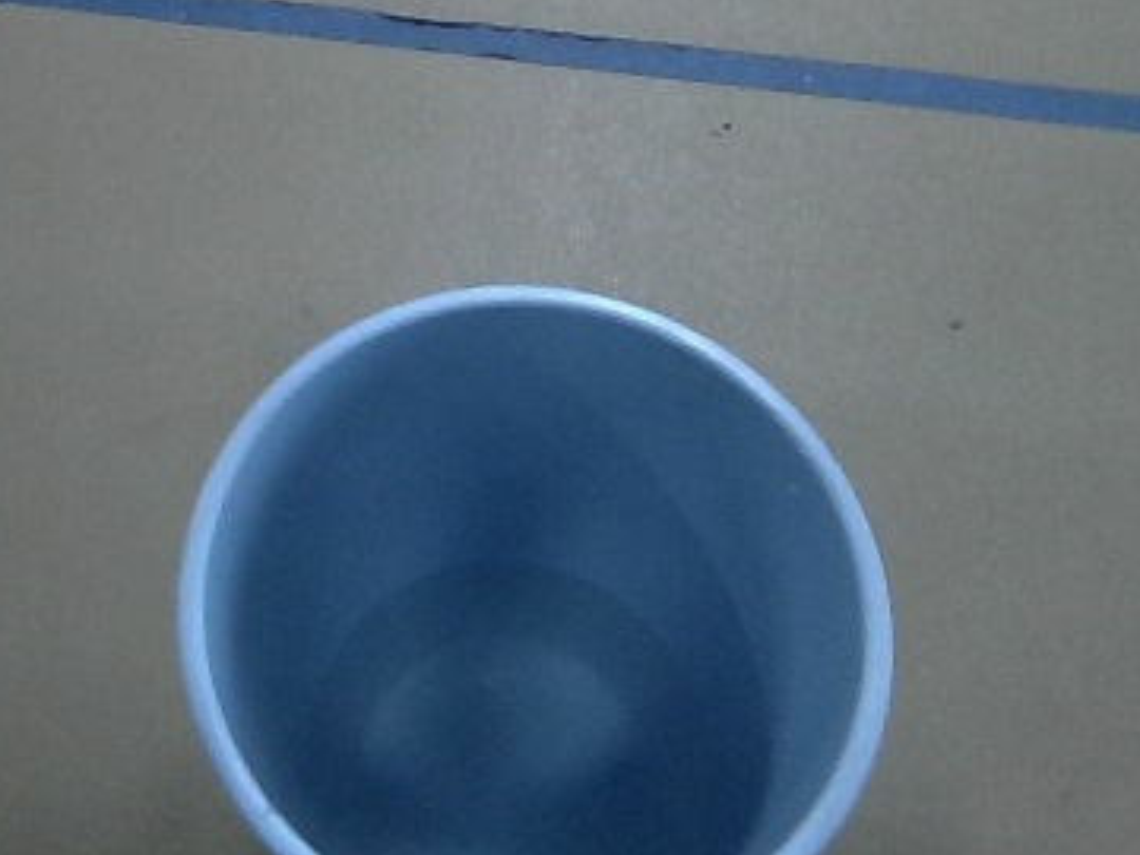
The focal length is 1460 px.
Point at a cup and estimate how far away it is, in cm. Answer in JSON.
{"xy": [536, 612], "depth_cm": 24.9}
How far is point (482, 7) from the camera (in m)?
0.347
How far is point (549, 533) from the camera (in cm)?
23.1
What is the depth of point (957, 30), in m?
0.337
